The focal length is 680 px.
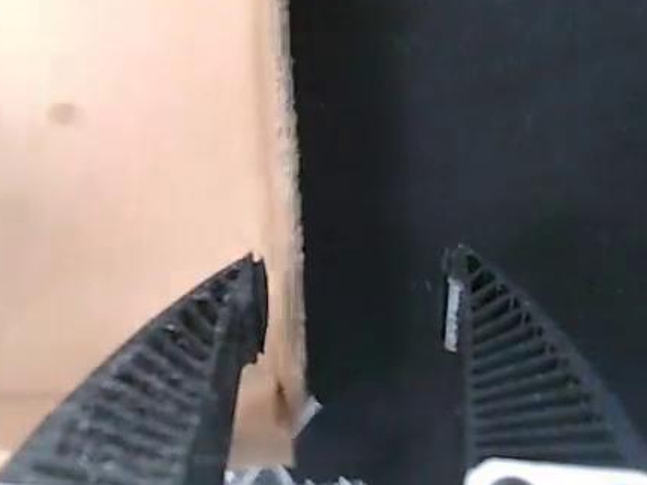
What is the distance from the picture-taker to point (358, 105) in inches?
7.17

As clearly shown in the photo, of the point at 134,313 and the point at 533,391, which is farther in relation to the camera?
the point at 134,313

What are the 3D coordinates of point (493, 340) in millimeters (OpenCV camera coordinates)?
(27, 15, 109)

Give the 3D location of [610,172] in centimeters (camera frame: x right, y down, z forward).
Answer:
(7.7, -1.9, 18.1)

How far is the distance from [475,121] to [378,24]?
0.038 meters

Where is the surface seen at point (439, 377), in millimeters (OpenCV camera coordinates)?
(30, 35, 179)

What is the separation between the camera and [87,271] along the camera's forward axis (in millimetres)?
171

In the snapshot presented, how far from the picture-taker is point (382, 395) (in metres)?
0.179

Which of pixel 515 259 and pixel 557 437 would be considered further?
pixel 515 259

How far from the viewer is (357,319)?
0.589ft

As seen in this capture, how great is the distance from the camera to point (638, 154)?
0.181 metres

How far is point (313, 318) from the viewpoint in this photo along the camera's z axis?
0.180 metres

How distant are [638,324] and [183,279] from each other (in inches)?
4.66

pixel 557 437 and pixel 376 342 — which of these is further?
pixel 376 342

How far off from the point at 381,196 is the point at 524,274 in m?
0.043

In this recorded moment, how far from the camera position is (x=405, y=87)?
0.182 m

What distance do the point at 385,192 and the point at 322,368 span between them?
0.161 feet

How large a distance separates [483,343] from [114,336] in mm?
98

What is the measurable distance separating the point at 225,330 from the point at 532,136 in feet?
0.351

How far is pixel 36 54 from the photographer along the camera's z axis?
0.181 meters

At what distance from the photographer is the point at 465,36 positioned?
0.182m
